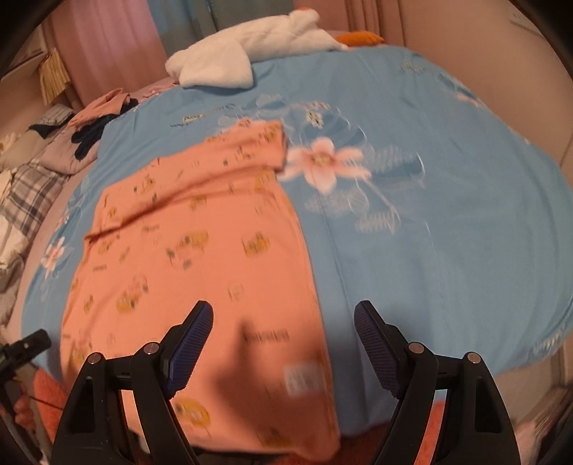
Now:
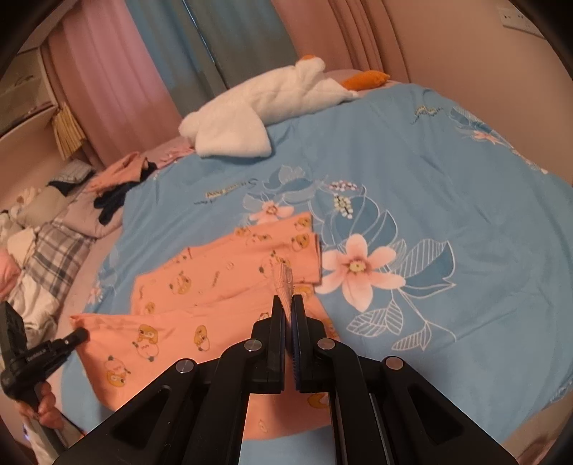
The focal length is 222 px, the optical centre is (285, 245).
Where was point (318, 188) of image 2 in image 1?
[292, 108]
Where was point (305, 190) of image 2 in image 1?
[280, 109]
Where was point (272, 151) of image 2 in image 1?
[253, 83]
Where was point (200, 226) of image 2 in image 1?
[172, 142]
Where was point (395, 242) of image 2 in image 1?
[361, 144]
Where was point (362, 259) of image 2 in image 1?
[327, 155]
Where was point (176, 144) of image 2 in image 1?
[160, 83]
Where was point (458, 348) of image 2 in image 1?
[432, 241]
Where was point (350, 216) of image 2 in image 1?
[320, 127]
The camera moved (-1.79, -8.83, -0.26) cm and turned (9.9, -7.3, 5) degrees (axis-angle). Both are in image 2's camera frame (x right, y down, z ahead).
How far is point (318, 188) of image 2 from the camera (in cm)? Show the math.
Match in image 1: (292, 108)
Lens distortion: too large to triangulate
Depth by eye ~ 39.2 cm
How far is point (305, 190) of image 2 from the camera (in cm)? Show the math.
Match in image 1: (280, 109)
Lens distortion: too large to triangulate
Depth by eye ~ 40.4 cm
